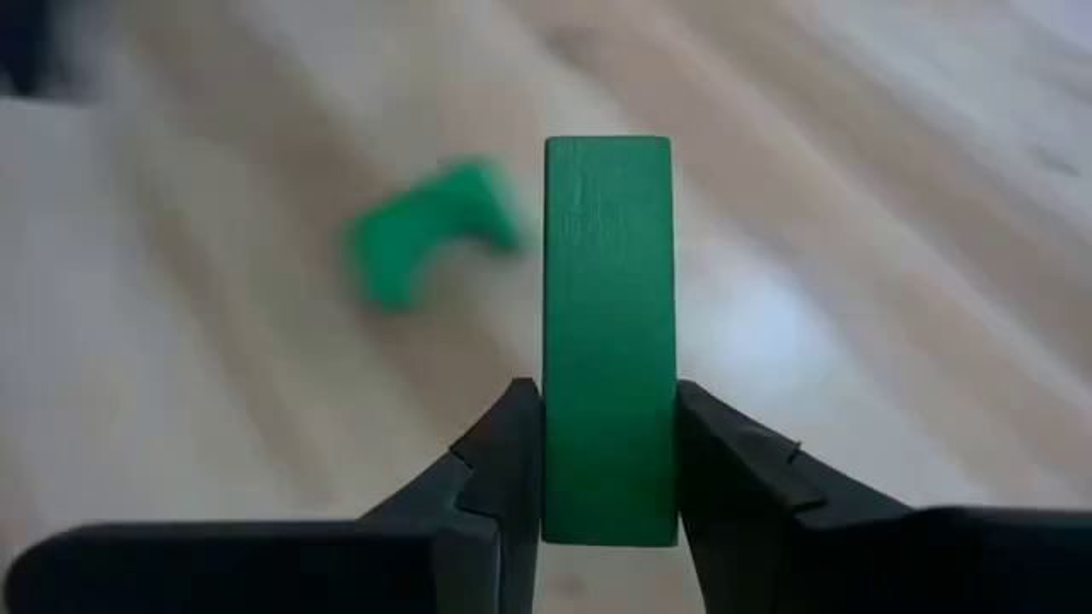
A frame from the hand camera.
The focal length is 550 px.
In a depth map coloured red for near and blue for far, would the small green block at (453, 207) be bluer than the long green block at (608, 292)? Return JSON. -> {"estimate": "yes"}
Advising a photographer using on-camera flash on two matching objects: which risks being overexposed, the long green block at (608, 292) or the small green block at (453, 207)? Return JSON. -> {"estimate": "the long green block"}
